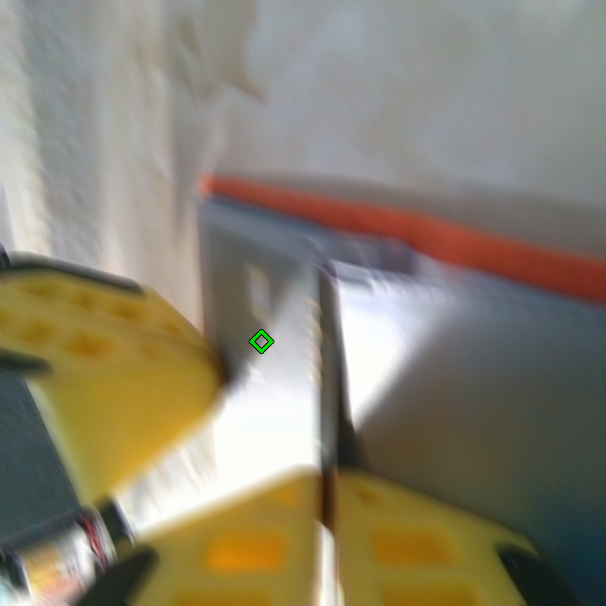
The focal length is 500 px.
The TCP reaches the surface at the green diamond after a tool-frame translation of 1.4 centimeters left, 1.9 centimeters up and 2.5 centimeters forward.
